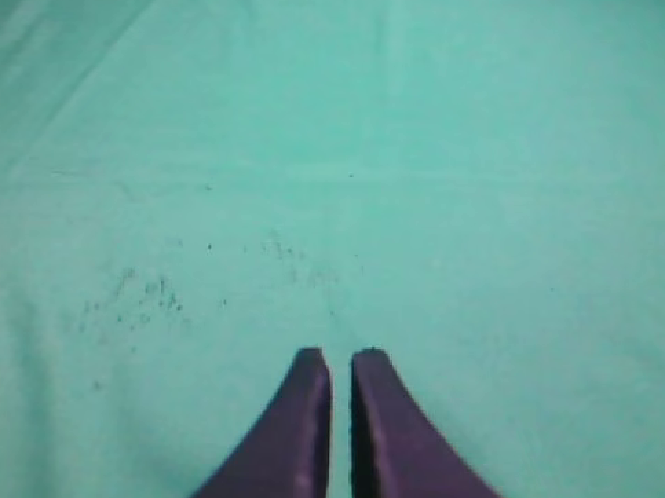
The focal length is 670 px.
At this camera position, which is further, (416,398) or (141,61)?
(141,61)

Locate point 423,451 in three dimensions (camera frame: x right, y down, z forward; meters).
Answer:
(0.011, 0.024, 0.084)

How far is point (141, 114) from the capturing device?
45.9 centimetres

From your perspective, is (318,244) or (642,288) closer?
(642,288)

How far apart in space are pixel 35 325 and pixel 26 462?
0.240ft

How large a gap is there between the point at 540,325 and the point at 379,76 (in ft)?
0.780

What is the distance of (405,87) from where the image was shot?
451 millimetres

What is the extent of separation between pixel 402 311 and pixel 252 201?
116 millimetres

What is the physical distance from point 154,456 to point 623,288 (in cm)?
20.9

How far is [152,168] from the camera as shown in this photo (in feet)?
1.341

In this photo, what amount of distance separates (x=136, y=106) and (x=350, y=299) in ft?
0.802

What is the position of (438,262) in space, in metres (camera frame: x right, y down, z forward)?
(0.051, 0.006, 0.326)

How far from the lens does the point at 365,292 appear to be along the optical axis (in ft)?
1.035

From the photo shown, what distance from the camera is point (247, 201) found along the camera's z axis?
0.374 metres

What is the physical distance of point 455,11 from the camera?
53.3 centimetres

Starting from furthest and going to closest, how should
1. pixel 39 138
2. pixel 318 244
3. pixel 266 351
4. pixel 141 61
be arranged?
pixel 141 61 > pixel 39 138 > pixel 318 244 > pixel 266 351

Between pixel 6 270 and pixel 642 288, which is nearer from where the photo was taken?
pixel 642 288

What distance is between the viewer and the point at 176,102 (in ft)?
1.533

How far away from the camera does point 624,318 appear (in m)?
0.292

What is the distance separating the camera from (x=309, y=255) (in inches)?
13.30

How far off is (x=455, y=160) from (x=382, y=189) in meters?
0.049

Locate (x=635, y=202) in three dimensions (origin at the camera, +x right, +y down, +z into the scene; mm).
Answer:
(155, -24, 345)

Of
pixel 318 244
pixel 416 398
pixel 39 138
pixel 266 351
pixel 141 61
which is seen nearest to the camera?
pixel 416 398
